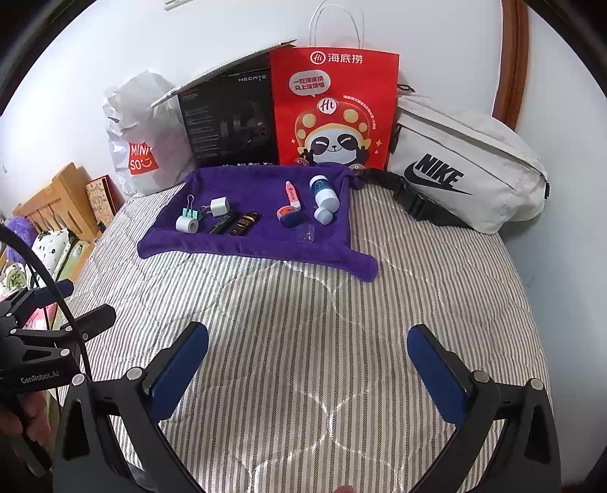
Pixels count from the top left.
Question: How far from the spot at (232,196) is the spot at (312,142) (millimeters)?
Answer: 191

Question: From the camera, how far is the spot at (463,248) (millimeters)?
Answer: 343

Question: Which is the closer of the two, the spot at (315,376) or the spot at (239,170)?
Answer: spot at (315,376)

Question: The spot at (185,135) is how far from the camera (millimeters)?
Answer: 435

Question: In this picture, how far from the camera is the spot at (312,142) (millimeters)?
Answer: 424

